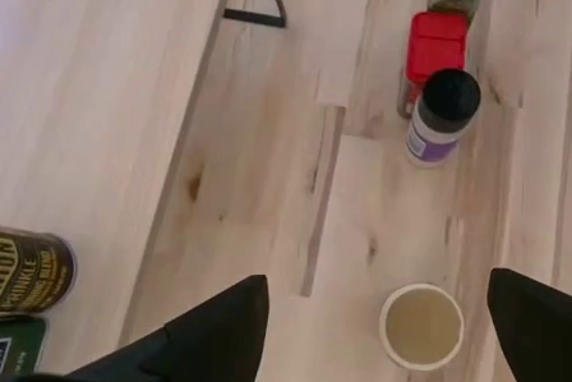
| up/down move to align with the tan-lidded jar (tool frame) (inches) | down 4.2 |
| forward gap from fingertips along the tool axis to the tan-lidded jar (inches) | 5.7 |
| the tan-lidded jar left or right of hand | right |
